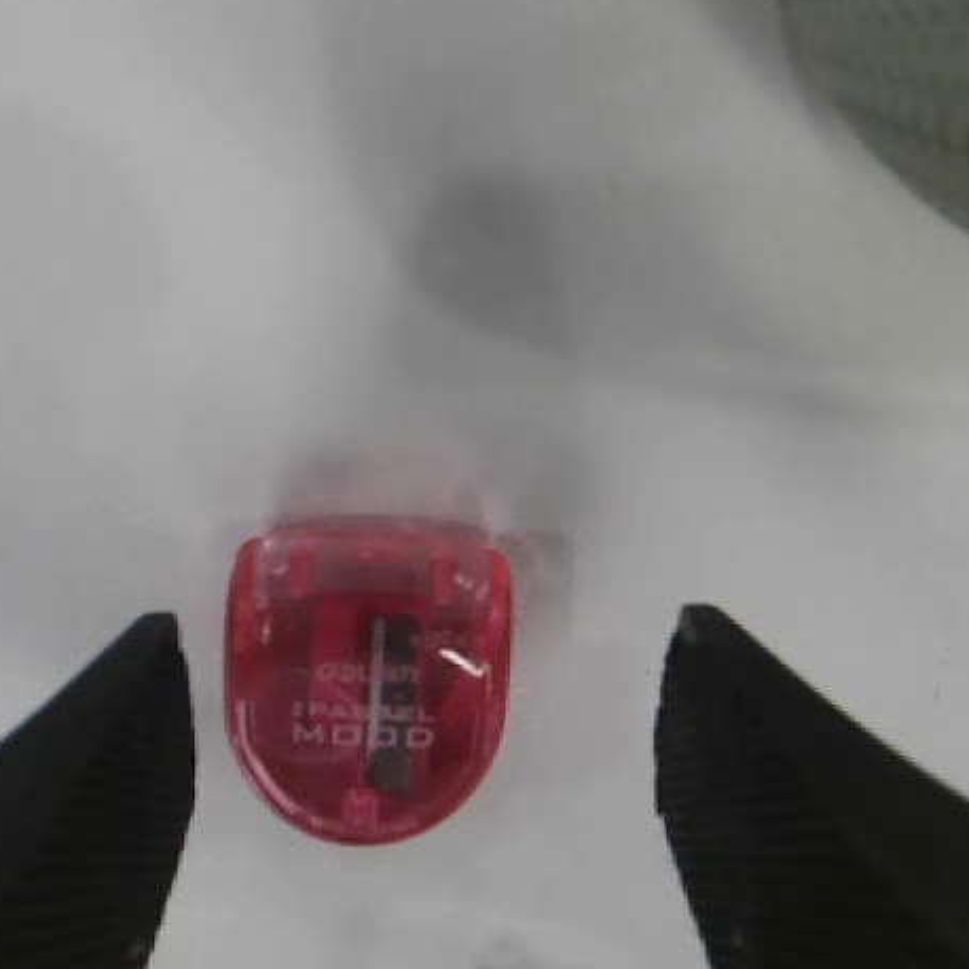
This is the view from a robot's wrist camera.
The real-world width of the red pencil sharpener is close to 1.4 inches.
